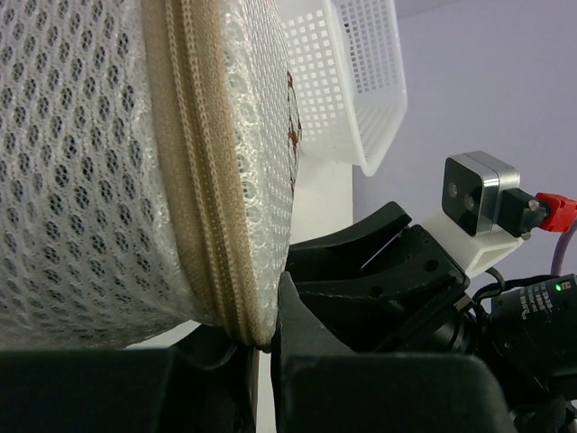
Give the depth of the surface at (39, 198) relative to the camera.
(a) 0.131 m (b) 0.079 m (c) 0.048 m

(b)

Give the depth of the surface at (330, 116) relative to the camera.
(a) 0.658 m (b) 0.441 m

(b)

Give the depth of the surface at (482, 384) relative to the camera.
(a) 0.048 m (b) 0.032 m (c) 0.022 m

(b)

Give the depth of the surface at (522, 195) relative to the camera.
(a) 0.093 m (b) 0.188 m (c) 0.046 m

(b)

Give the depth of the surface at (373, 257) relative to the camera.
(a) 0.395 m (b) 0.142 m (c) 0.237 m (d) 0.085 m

(c)

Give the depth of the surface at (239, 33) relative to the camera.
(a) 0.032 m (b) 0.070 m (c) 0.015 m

(b)

